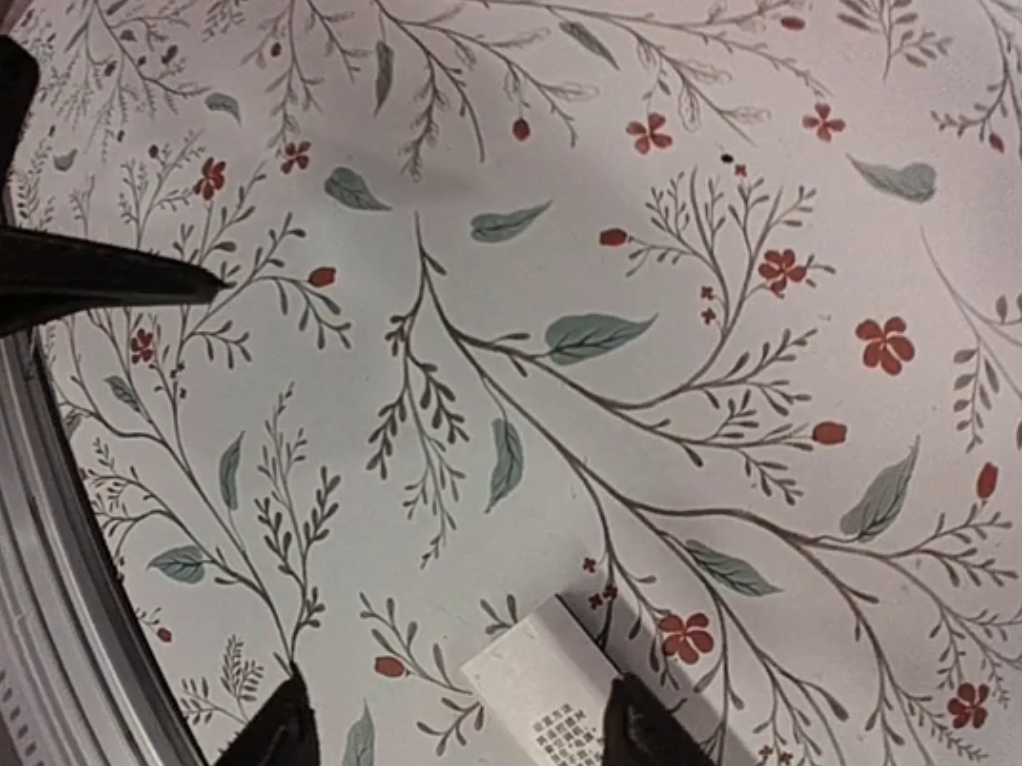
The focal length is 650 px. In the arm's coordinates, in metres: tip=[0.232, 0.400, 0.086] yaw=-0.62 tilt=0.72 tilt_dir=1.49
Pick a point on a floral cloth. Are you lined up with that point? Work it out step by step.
Floral cloth: at (630, 239)
Spot straight below the gripper: (567, 617)
Error right in the picture ≈ 0.018 m
Error up in the picture ≈ 0.102 m
Picture right, in the arm's axes = (cos(yaw), sin(yaw)) = (cos(-0.62), sin(-0.62)) = (0.814, -0.581)
Picture up, in the arm's axes = (-sin(yaw), cos(yaw)) = (0.581, 0.814)
Move = error right × picture right + error up × picture up = 0.018 × (0.814, -0.581) + 0.102 × (0.581, 0.814) = (0.074, 0.073) m
Target = tip + move = (0.232, 0.400) + (0.074, 0.073) = (0.306, 0.473) m
Distance to move = √(0.074² + 0.073²) = 0.104 m
Lined up (within 0.02 m)? 0.104 ≥ 0.02, so no
